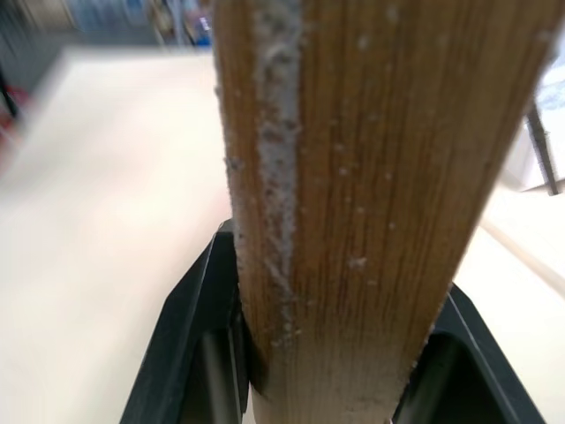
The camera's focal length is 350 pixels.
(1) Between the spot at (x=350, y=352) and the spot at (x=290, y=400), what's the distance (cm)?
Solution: I'd say 1.7 cm.
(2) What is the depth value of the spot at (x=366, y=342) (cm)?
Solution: Maybe 5.5 cm.
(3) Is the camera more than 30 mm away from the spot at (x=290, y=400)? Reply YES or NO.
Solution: YES.
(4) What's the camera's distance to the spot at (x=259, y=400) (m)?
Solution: Maybe 0.068 m.
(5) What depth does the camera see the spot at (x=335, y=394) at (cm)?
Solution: It's about 6.2 cm away.
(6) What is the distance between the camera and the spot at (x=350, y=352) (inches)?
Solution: Somewhere near 2.2 in.
